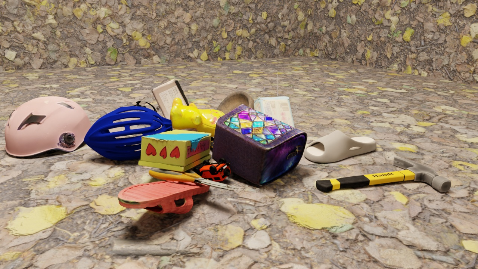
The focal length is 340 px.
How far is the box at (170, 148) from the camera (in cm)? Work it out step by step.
Opposite edges: (141, 147), (209, 153)
Real size across the view ≈ 18.2 cm
Size in pixels = √((209 − 141)² + (153 − 147)²) = 68 px
Depth = focal length × real size / size in pixels = 340 × 18.2 / 68 = 91.0 cm
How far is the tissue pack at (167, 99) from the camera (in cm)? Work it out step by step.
Opposite edges: (154, 87), (169, 118)
Real size across the view ≈ 11.3 cm
Size in pixels = √((169 − 154)² + (118 − 87)²) = 34 px
Depth = focal length × real size / size in pixels = 340 × 11.3 / 34 = 113.0 cm
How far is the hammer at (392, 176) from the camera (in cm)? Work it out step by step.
Opposite edges: (316, 181), (450, 181)
Real size across the view ≈ 34.5 cm
Size in pixels = 450 − 316 = 134 px
Depth = focal length × real size / size in pixels = 340 × 34.5 / 134 = 87.5 cm
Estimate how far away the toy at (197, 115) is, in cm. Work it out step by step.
Opposite edges: (170, 111), (215, 125)
Real size across the view ≈ 14.8 cm
Size in pixels = √((215 − 170)² + (125 − 111)²) = 47 px
Depth = focal length × real size / size in pixels = 340 × 14.8 / 47 = 107.1 cm
